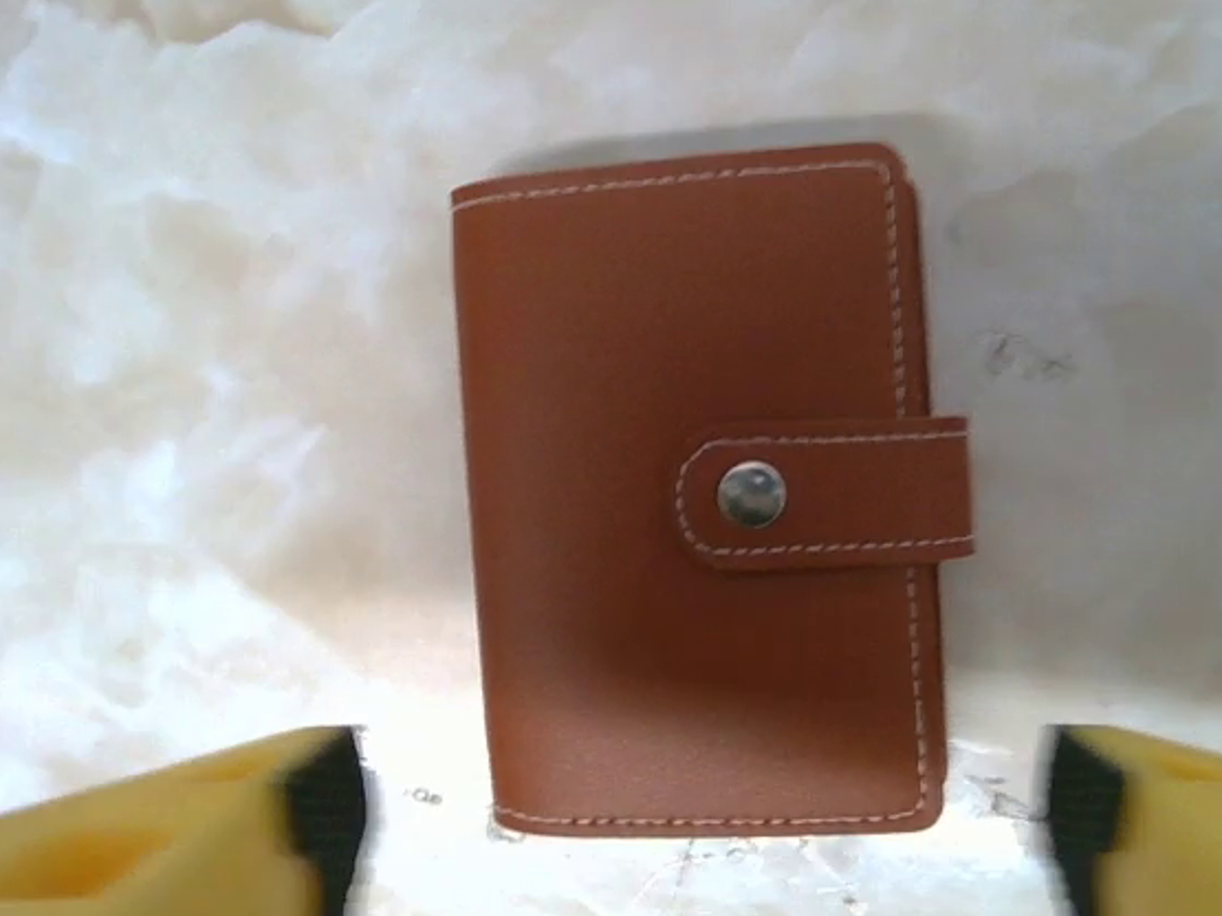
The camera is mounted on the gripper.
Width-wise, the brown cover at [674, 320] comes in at 7.6 centimetres.
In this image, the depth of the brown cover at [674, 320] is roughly 13.0 centimetres.
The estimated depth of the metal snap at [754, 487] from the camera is 12.7 centimetres.
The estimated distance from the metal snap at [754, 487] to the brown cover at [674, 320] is 2.8 centimetres.
